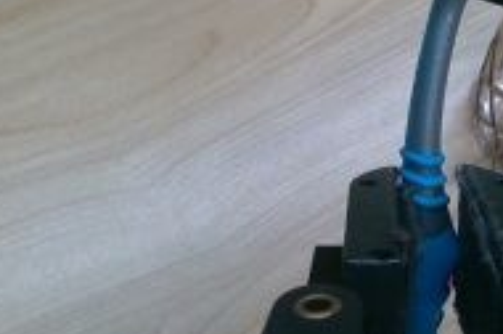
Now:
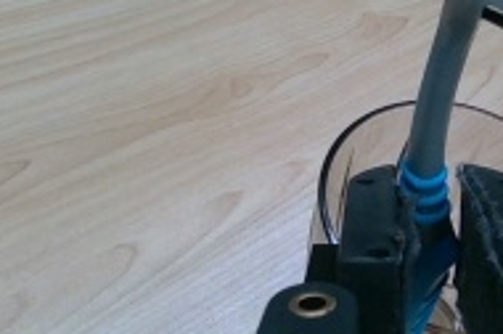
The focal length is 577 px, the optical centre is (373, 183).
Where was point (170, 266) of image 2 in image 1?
[347, 18]
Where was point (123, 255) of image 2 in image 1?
[302, 4]
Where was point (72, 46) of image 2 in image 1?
out of view
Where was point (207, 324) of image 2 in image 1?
[384, 76]
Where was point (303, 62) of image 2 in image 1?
out of view
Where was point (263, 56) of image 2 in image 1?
out of view
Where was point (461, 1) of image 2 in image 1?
moved
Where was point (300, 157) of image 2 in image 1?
out of view
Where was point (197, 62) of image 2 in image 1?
out of view
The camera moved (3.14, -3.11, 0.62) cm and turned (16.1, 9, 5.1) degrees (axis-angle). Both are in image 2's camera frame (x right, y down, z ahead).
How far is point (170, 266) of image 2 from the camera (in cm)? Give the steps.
In image 1: (347, 18)
Lens distortion: small
Without the rotation = (347, 18) rotated by (-16.1, -9, -5.1) degrees = (250, 190)
Shift in x = 250 - 170 = 80 px
Pixels from centre = 250 - 373 = -123 px
Depth = (focal length · move right - pixels from centre · move ahead) / shift = (577 · 3.14 - (-123) · 0.62) / 80 = (1811.78 - (-76.26)) / 80 = 1888.04 / 80 = 23.6 cm
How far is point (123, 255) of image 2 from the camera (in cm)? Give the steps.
In image 1: (302, 4)
Lens distortion: small
Without the rotation = (302, 4) rotated by (-16.1, -9, -5.1) degrees = (204, 180)
Shift in x = 204 - 123 = 81 px
Pixels from centre = 204 - 373 = -169 px
Depth = (focal length · move right - pixels from centre · move ahead) / shift = (577 · 3.14 - (-169) · 0.62) / 81 = (1811.78 - (-104.78)) / 81 = 1916.56 / 81 = 23.7 cm
